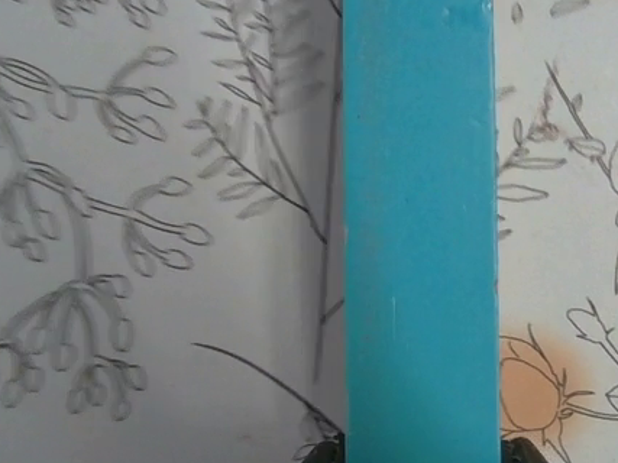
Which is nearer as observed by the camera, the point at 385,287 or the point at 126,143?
the point at 385,287

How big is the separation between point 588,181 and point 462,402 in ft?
0.16

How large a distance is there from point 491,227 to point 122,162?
6.8 centimetres

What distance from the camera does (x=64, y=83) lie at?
0.395 feet

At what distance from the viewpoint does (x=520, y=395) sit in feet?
0.34

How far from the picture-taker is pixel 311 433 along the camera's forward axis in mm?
109

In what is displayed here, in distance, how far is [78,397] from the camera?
0.12 meters

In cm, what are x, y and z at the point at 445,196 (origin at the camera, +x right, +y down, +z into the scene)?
(1.8, -0.5, 8.3)

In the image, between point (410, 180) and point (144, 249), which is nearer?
point (410, 180)

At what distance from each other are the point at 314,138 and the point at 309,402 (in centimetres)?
4.6

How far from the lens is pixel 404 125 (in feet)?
0.28

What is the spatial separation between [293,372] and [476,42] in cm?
6.2

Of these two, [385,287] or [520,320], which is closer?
[385,287]

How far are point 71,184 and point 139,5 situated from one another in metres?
0.03

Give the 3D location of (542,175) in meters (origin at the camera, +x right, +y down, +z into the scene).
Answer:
(0.040, -0.010, 0.104)

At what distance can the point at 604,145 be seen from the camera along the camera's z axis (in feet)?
0.34

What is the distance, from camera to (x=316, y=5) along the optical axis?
113 millimetres

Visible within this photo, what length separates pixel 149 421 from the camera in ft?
0.37

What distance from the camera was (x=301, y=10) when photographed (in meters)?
0.11

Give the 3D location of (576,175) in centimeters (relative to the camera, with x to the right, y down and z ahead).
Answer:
(4.6, -1.0, 10.3)

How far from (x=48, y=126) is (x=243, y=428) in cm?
6.4
